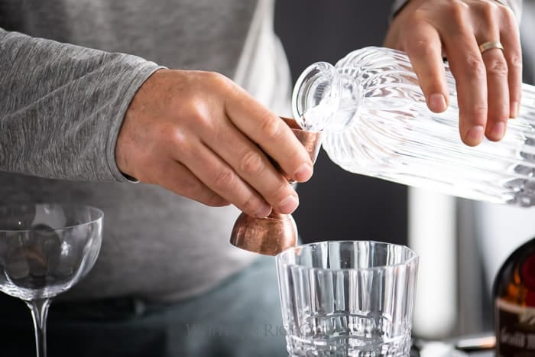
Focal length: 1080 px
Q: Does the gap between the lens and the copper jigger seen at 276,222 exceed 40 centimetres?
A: yes
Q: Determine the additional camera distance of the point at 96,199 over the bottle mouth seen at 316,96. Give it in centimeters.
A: approximately 25.0 centimetres
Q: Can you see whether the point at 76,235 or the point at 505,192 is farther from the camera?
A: the point at 505,192
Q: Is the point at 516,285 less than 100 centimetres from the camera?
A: yes
